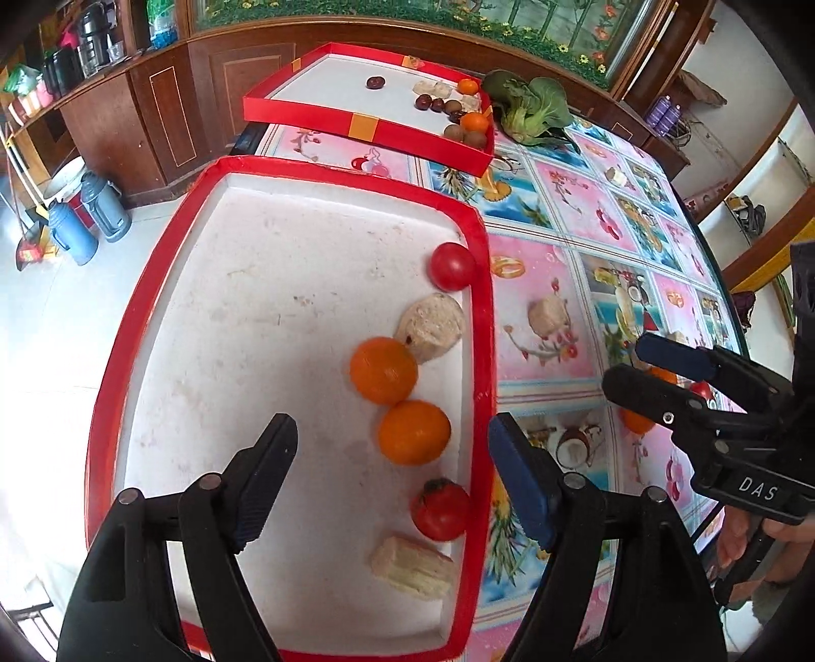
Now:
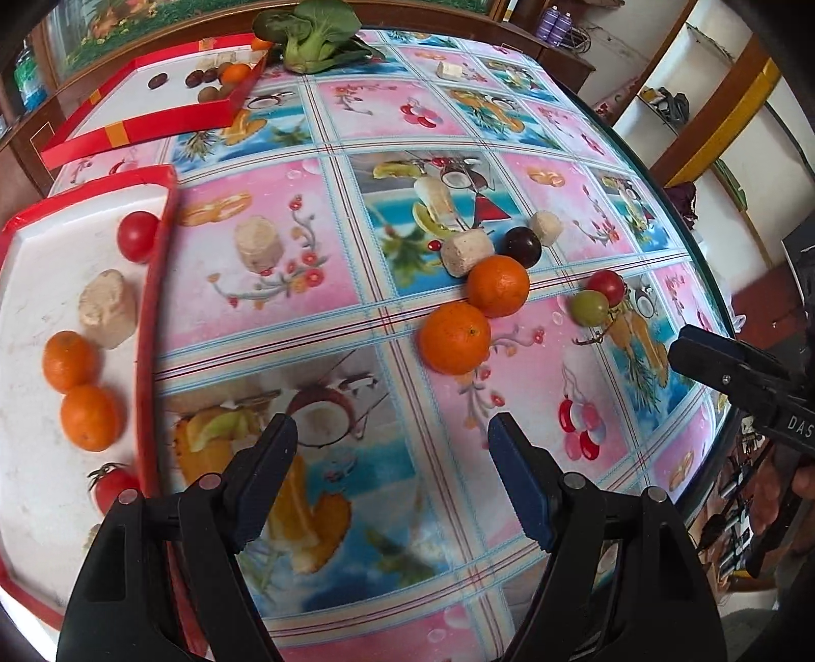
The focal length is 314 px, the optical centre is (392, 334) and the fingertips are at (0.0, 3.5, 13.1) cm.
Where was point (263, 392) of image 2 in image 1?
[546, 428]
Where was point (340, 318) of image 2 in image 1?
[586, 384]
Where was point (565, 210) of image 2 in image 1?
[683, 328]
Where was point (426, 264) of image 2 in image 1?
[623, 357]
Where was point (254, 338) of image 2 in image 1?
[541, 387]
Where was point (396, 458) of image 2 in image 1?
[603, 481]
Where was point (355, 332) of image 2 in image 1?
[593, 396]
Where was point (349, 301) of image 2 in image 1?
[590, 374]
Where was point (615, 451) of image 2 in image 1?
[685, 499]
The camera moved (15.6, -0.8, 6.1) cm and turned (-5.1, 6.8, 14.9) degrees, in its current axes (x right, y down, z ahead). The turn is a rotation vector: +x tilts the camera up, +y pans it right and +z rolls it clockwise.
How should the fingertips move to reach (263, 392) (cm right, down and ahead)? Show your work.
Match in image 1: (546, 428)
Lens distortion: too large to triangulate
Depth: about 14.4 cm
Right of the camera: about -6.4 cm
Down from the camera: about 2.9 cm
From the fingertips = (right, down, depth) - fingertips = (-6.4, 2.9, 14.4) - (0.0, 3.5, 13.1) = (-6.4, -0.6, 1.3) cm
Between the fingers? no
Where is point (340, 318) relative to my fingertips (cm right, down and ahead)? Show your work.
Match in image 1: (586, 384)
Lens distortion: too large to triangulate
Depth: about 16.6 cm
Right of the camera = (x - centre x) * depth / focal length = (340 - 392) * 16.6 / 314 = -2.7 cm
Down from the camera = (y - centre y) * depth / focal length = (318 - 334) * 16.6 / 314 = -0.8 cm
From the fingertips = (right, down, depth) - fingertips = (-2.7, -0.8, 16.6) - (0.0, 3.5, 13.1) = (-2.7, -4.3, 3.5) cm
Between the fingers? no
